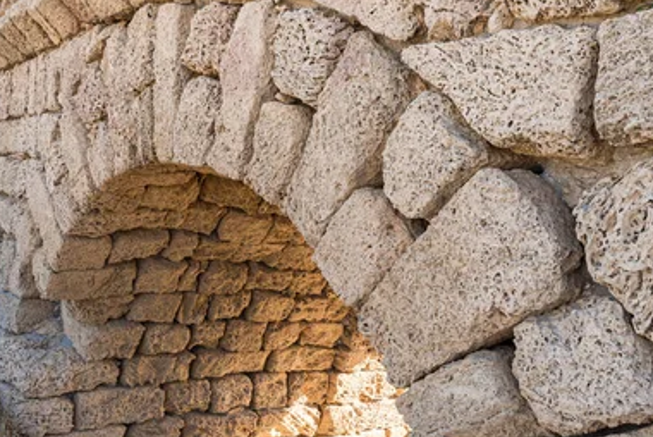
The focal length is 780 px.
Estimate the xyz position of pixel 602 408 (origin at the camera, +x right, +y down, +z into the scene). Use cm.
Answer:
(53, 36, 156)

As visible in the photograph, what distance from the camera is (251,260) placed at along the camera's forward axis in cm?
470

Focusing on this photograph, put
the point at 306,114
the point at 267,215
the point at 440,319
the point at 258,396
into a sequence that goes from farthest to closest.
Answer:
the point at 258,396 → the point at 267,215 → the point at 306,114 → the point at 440,319

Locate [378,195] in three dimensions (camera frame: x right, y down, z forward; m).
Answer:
(0.14, -0.06, 2.06)

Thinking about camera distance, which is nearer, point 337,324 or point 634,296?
point 634,296

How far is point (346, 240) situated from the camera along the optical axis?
2.13 metres

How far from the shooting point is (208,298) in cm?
467

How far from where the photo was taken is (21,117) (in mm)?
4453

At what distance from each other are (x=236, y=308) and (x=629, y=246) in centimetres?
356

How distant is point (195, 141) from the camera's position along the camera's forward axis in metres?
2.79

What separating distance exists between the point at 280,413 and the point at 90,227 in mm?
2172

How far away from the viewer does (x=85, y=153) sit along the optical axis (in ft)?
11.9

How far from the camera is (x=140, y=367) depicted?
15.2 feet

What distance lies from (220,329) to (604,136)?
12.0 ft

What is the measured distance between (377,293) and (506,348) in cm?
38

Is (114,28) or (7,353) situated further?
(7,353)

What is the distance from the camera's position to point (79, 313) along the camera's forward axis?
4283mm

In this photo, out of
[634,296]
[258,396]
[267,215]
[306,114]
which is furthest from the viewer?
[258,396]

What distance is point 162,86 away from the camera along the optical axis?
9.73 ft

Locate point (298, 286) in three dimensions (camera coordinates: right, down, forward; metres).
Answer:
(-0.18, 0.43, 5.03)

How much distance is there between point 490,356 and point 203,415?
3.54m

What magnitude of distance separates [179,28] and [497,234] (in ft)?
5.42

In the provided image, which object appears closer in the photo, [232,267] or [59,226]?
[59,226]
